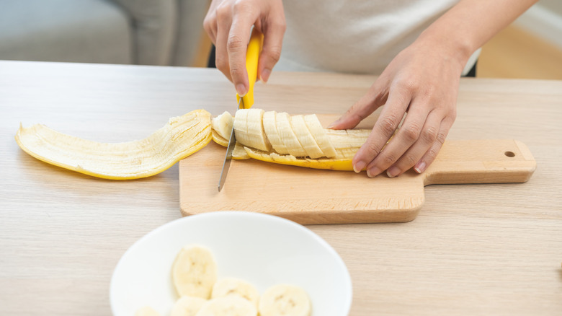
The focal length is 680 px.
Hey, which is nearer the camera, the banana slice @ (194, 272) or the knife @ (246, 98)?
Answer:
banana slice
i need the depth for the cutting board @ (341, 185)
Answer in cm. Number only.
Answer:
66.6
Depth reading at pixel (519, 154)? Answer in cm. Number only.
Answer:
71.0
Is distance camera to pixel (73, 268) smaller than 100 centimeters?
Answer:
Yes.
